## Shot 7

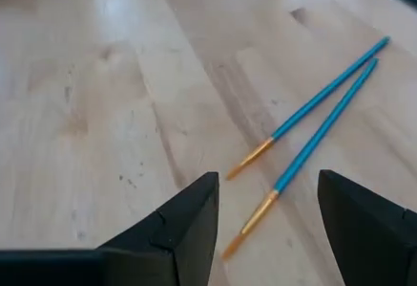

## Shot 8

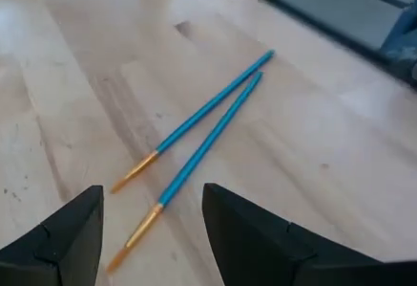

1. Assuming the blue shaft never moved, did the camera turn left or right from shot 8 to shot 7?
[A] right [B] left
[B]
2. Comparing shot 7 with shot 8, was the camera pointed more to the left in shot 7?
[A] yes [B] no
[A]
